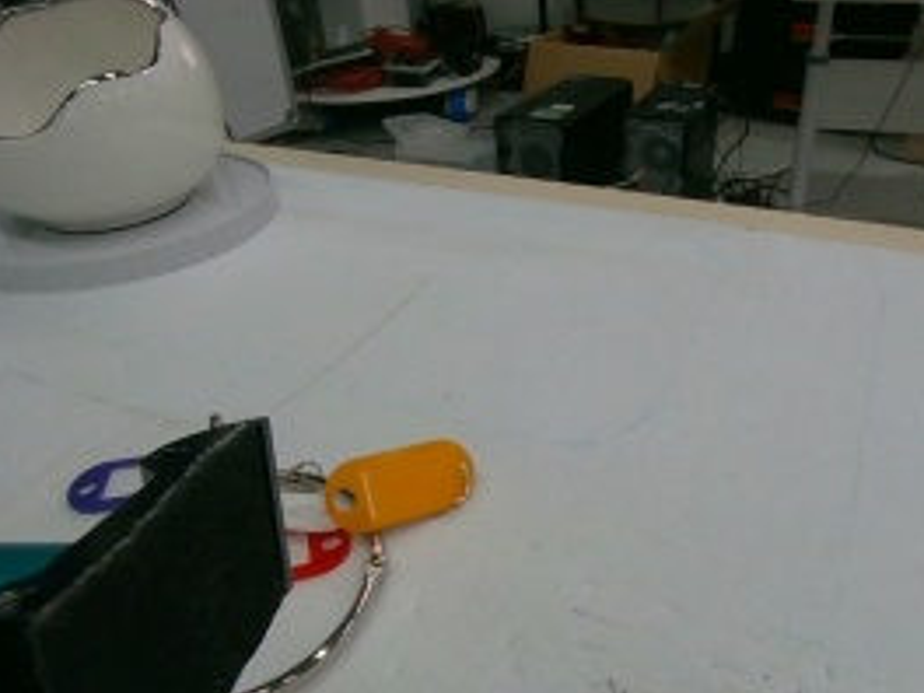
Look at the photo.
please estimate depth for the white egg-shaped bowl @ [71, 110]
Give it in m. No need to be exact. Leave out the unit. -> 0.33
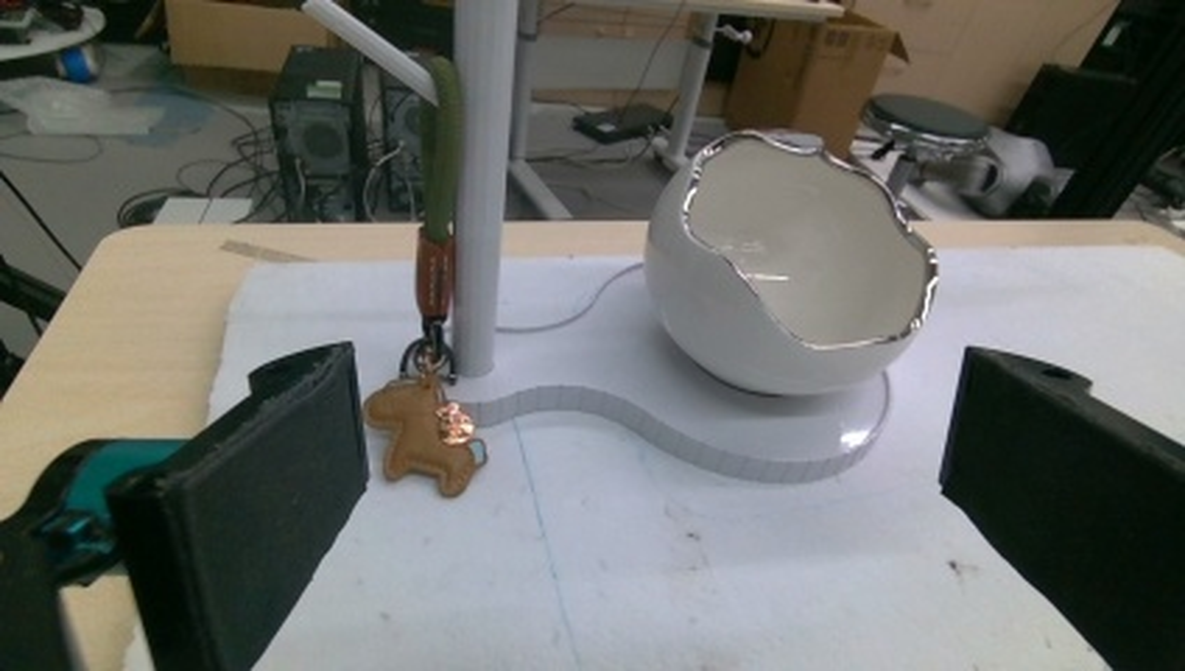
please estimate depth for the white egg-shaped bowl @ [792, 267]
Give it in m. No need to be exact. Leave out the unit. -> 0.34
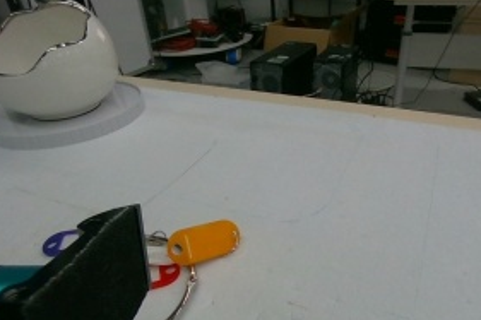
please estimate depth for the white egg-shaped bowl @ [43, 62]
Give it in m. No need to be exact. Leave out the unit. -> 0.34
